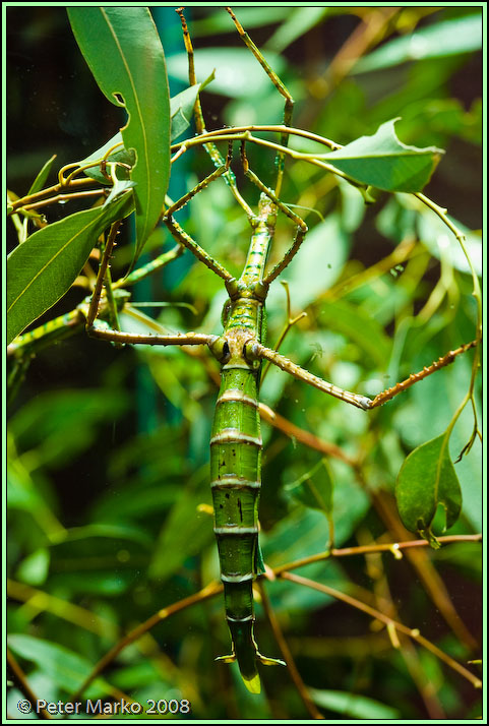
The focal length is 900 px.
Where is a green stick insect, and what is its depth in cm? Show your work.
Position in the image: (231, 359)
Edges: (231, 13), (251, 689)
Size in pixels = √((251 - 231)² + (689 - 13)²) = 676 px
True size ≈ 24.7 cm
Depth = focal length × true size / size in pixels = 900 × 24.7 / 676 = 32.9 cm
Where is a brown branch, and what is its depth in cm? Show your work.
Position in the image: (371, 550)
Edges: (273, 568), (481, 534)
Size in pixels = √((481 - 273)² + (568 - 534)²) = 211 px
True size ≈ 9.1 cm
Depth = focal length × true size / size in pixels = 900 × 9.1 / 211 = 38.8 cm
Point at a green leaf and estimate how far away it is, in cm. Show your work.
Position in the image: (139, 94)
Edges: (111, 6), (137, 256)
Size in pixels = √((137 - 111)² + (256 - 6)²) = 251 px
True size ≈ 8.4 cm
Depth = focal length × true size / size in pixels = 900 × 8.4 / 251 = 30.1 cm
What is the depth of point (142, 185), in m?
0.298
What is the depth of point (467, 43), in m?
0.531
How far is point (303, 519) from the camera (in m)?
0.492
